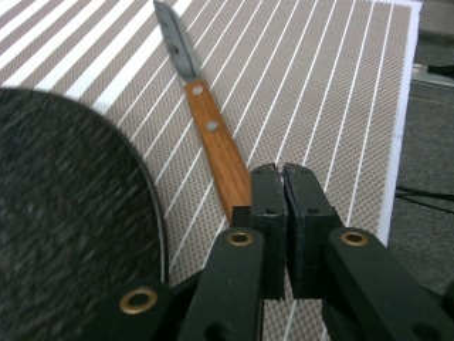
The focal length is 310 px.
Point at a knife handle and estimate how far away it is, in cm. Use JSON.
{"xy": [227, 166], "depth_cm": 13.7}
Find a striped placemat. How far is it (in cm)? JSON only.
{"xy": [307, 60], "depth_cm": 18.5}
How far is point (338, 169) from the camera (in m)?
0.146
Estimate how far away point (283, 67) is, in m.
0.184
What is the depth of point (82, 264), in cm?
11.5
